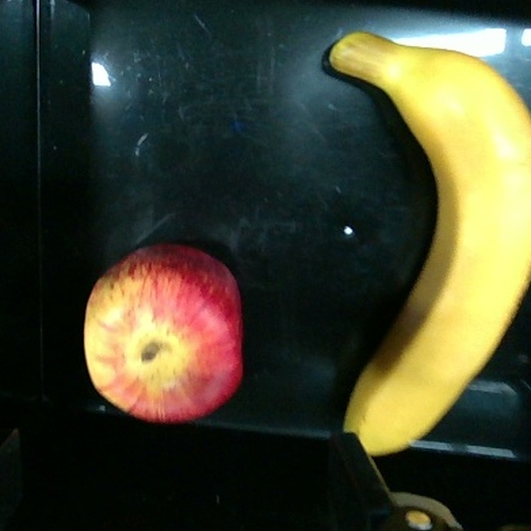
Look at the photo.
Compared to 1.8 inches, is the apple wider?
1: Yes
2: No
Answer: 1
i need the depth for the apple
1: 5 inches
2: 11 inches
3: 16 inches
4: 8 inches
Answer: 4
